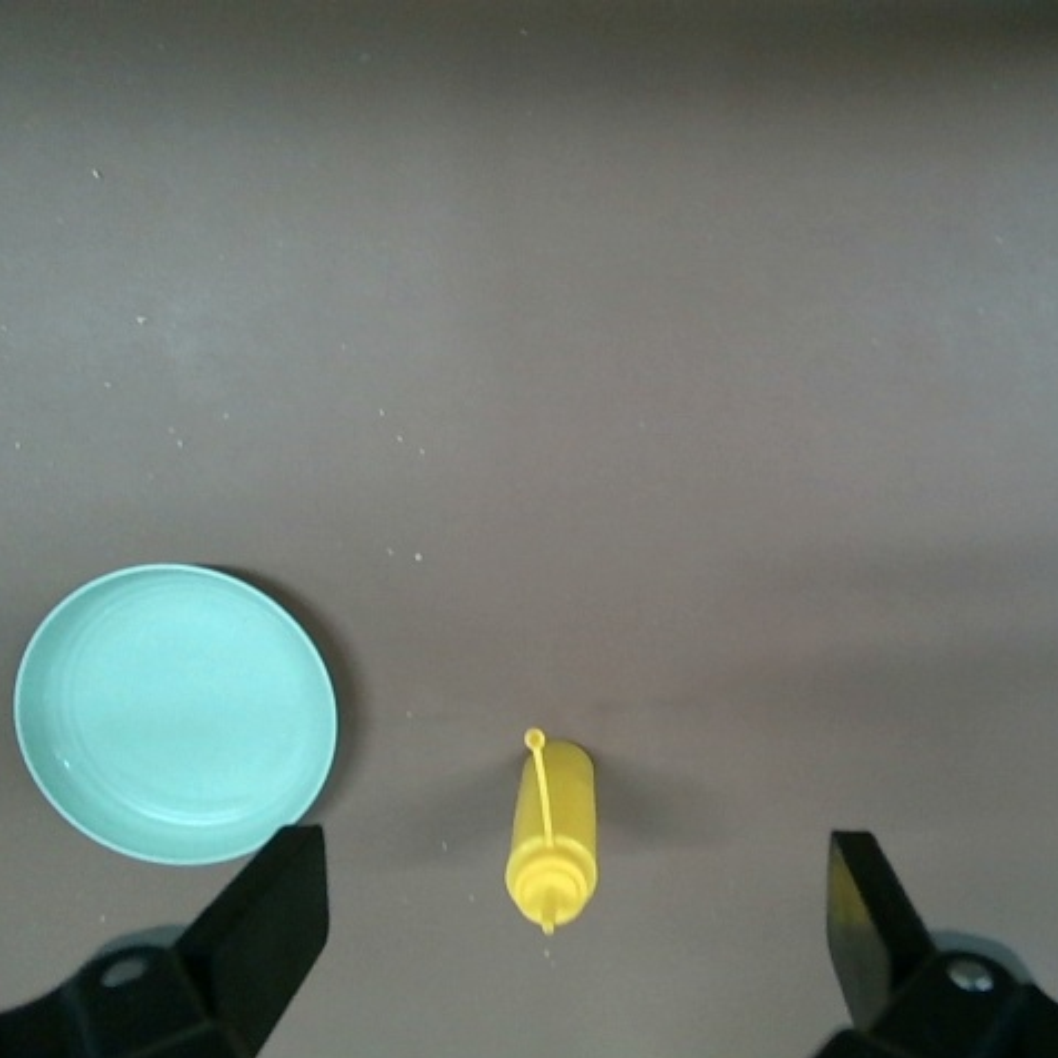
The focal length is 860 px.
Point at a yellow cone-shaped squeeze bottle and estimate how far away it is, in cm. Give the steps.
Position in the image: (552, 872)
Edges: (514, 827), (593, 838)
Apparent size = √((593 - 514)² + (838 - 827)²) = 80 px
Actual size ≈ 4.4 cm
Depth = focal length · actual size / apparent size = 860 · 4.4 / 80 = 47.3 cm
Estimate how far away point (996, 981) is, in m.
0.102
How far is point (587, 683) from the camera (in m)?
0.577
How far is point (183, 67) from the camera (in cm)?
51.0
